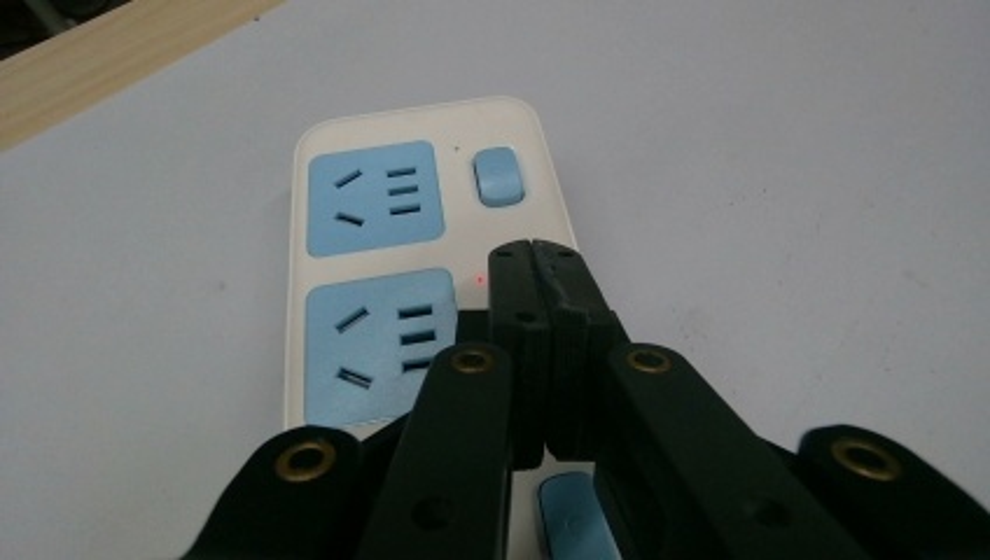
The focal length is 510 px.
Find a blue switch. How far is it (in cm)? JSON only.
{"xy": [496, 178], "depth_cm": 13.2}
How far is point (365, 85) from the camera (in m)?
0.196
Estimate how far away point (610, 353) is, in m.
0.076
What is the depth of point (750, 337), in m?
0.140
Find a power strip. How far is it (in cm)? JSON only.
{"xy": [421, 222], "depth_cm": 12.8}
